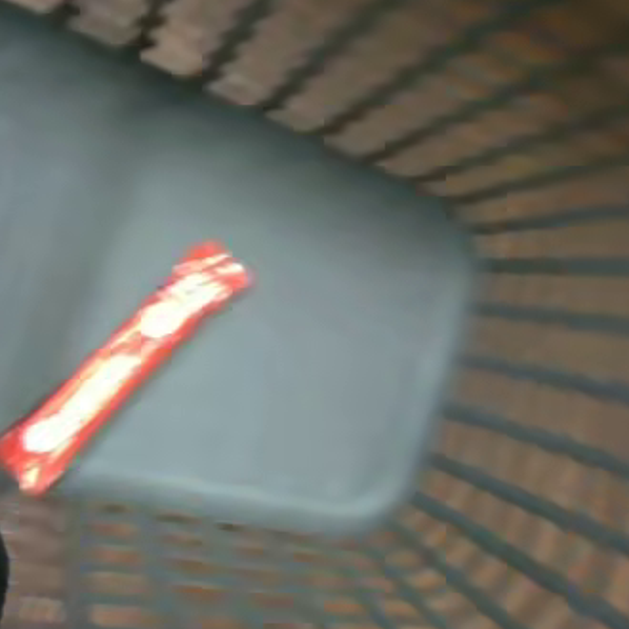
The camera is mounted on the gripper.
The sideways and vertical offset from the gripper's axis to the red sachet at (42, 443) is 14.7 centimeters to the left and 12.3 centimeters down.
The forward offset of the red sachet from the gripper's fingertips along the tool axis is 19.0 centimeters.
